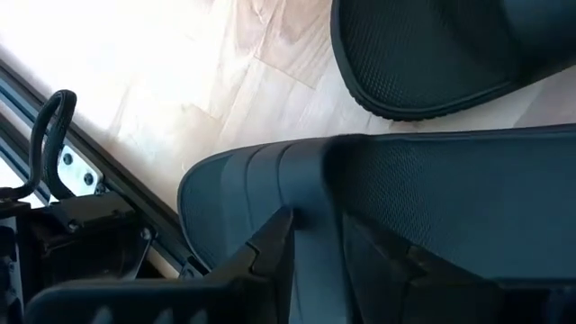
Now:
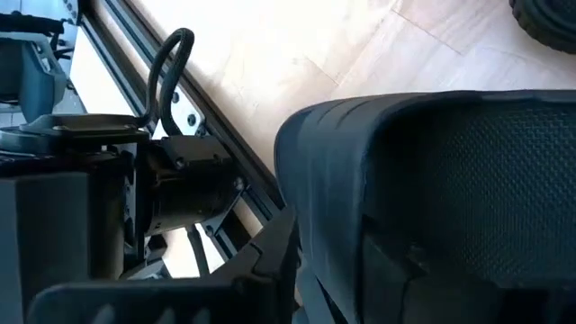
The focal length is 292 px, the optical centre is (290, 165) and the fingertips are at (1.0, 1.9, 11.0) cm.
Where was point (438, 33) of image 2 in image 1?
[292, 72]
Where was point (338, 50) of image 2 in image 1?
[218, 94]
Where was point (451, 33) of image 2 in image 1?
[301, 71]
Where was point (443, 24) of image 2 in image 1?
[294, 65]
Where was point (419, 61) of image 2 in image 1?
[283, 97]
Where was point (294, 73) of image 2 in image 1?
[184, 119]
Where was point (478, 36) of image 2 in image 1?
[321, 72]
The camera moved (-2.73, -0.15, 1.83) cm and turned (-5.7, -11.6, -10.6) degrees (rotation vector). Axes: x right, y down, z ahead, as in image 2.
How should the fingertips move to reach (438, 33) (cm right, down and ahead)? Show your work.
Same point in image 1: (292, 72)
Lens distortion: small
Without the rotation = (292, 72) rotated by (5.7, 11.6, 10.6) degrees = (374, 43)
Parallax in x = 374 − 438 = -64 px
Pixels from centre = 374 − 290 = 84 px
Depth = (focal length × move right − pixels from centre × move ahead) ÷ parallax = (292 × (-2.73) − 84 × 1.83) ÷ (-64) = (-797.16 − 153.72) ÷ (-64) = -950.88 ÷ (-64) = 14.9 cm
Right of the camera ≈ 7.7 cm
Down from the camera ≈ -6.8 cm
Offset = (right, down, depth) − fingertips = (7.7, -6.8, 14.9) − (1.0, 1.9, 11.0) = (6.7, -8.7, 3.9) cm
Would the fingertips close on that exact spot? no
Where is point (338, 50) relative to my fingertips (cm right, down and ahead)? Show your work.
Same point in image 1: (218, 94)
Lens distortion: small
Without the rotation = (218, 94) rotated by (5.7, 11.6, 10.6) degrees = (294, 58)
Parallax in x = 294 − 338 = -44 px
Pixels from centre = 294 − 290 = 4 px
Depth = (focal length × move right − pixels from centre × move ahead) ÷ parallax = (292 × (-2.73) − 4 × 1.83) ÷ (-44) = (-797.16 − 7.32) ÷ (-44) = -804.48 ÷ (-44) = 18.3 cm
Right of the camera = (x − centre x) × depth ÷ focal length = (338 − 290) × 18.3 ÷ 292 = 3.0 cm
Down from the camera = (y − centre y) × depth ÷ focal length = (50 − 165) × 18.3 ÷ 292 = -7.2 cm
Offset = (right, down, depth) − fingertips = (3.0, -7.2, 18.3) − (1.0, 1.9, 11.0) = (2.0, -9.1, 7.3) cm
Would the fingertips close on that exact spot? no
